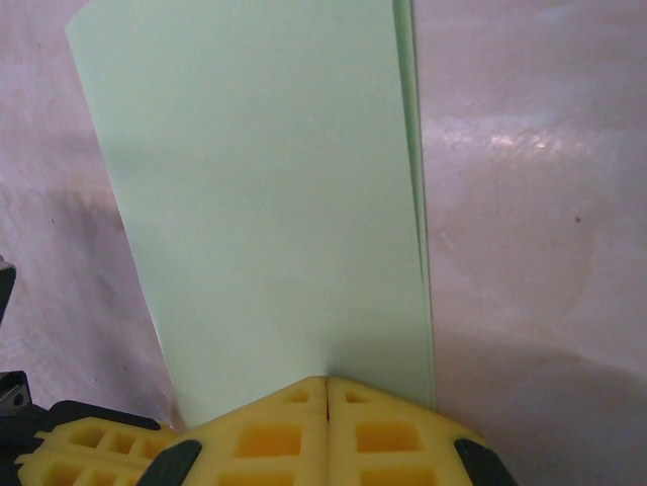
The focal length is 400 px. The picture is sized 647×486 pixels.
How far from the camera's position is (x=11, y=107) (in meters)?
0.176

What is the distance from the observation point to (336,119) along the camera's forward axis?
0.073 metres

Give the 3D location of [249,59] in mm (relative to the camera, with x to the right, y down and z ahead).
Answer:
(-16, -39, 83)

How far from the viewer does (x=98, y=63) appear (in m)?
0.119

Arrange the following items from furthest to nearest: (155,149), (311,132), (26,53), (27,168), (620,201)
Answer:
(27,168) > (26,53) > (155,149) > (311,132) > (620,201)

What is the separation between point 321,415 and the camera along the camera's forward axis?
0.072 m

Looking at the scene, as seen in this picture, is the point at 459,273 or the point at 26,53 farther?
the point at 26,53

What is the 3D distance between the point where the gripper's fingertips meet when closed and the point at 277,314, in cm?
2.3

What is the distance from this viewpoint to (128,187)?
0.128m

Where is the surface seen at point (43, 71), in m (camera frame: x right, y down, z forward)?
(-0.103, -0.065, 0.145)

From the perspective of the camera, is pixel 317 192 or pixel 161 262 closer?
pixel 317 192

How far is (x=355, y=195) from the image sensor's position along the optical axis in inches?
2.95

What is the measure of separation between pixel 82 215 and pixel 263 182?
0.352ft

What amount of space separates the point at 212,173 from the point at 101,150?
0.059 meters

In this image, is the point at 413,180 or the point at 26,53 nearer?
the point at 413,180

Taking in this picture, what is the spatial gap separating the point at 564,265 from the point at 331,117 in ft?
0.151

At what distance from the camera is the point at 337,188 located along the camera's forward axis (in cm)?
7.7

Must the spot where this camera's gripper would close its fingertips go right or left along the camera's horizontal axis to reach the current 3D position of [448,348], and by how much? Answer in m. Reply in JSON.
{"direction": "right", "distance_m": 0.022}

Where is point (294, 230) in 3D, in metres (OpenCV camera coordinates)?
(-0.006, -0.004, 0.087)

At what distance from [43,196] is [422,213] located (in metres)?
0.184

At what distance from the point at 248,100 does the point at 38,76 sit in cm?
11.6

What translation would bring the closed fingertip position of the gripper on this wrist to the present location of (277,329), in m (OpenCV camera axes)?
(-0.012, -0.015, 0.007)

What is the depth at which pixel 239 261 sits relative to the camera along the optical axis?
0.336 ft

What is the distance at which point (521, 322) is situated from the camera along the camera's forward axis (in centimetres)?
6.2

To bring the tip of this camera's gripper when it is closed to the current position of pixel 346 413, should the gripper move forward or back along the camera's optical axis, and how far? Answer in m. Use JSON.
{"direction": "back", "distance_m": 0.021}

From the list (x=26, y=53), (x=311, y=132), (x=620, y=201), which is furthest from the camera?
(x=26, y=53)

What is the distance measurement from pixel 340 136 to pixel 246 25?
32mm
